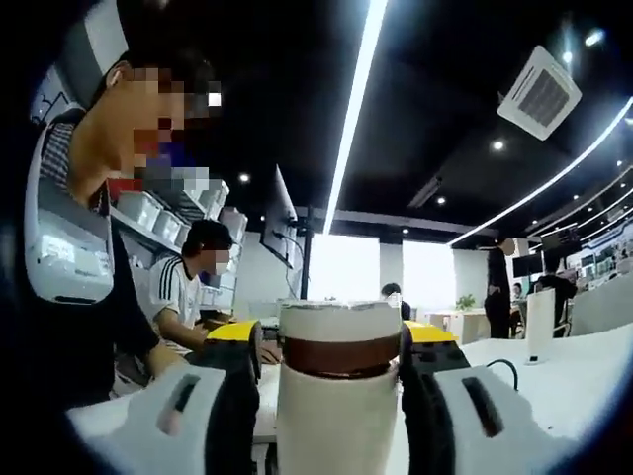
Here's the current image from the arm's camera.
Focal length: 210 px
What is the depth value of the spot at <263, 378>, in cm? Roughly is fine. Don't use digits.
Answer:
Forty centimetres
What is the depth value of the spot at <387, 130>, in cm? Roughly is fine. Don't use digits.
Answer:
Two hundred twenty-seven centimetres
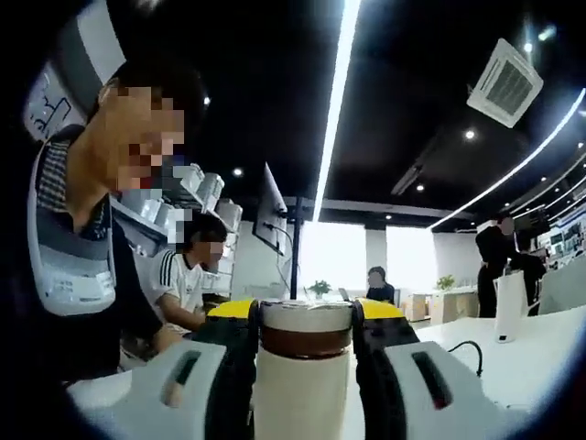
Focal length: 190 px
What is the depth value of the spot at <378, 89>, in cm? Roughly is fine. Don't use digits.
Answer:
One hundred seventy-five centimetres
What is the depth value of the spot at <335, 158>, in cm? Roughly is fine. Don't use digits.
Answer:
Three hundred two centimetres
